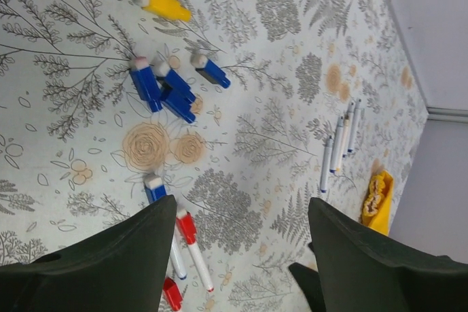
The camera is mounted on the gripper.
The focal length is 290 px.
How far are you from the thin white pen at pixel x=335, y=158? Measure from the fingertips. I need it in cm. Leave out the unit.
33.6
